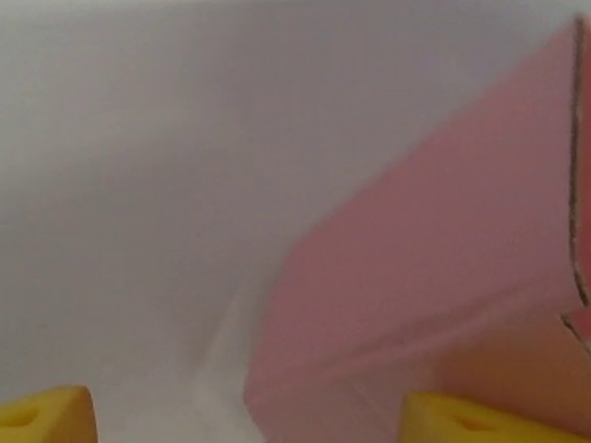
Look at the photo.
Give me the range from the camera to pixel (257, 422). about 15.0cm
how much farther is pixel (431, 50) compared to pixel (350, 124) about 4.0cm
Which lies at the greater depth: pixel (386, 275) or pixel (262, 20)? pixel (262, 20)
